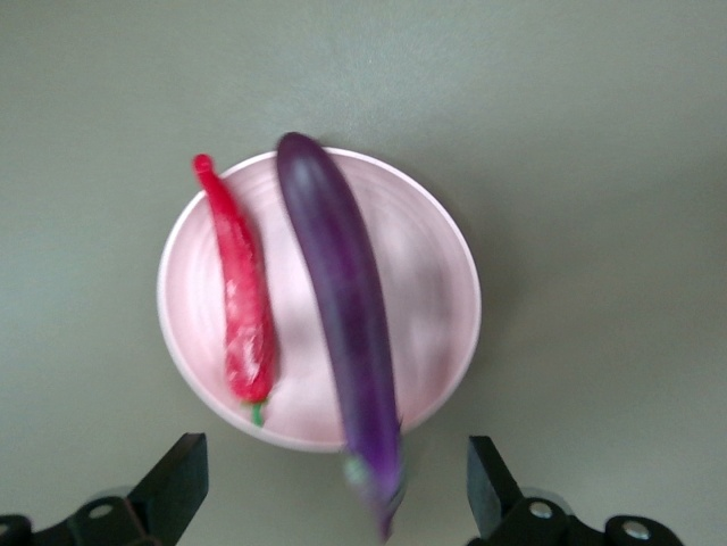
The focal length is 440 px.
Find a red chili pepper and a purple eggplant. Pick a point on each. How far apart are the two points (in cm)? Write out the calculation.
Red chili pepper: pixel (251, 352), depth ≈ 27.6 cm
Purple eggplant: pixel (324, 213), depth ≈ 21.3 cm
Difference in the image plane ≈ 9.3 cm
Depth difference = 27.6 − 21.3 = 6.3 cm
Total distance = √(difference in the image plane² + depth difference²) = √(9.3² + 6.3²) = 11.2 cm
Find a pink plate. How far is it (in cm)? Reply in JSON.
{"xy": [425, 262], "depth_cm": 27.1}
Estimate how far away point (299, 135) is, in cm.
21.6
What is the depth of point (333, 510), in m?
0.346
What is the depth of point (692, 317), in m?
0.287
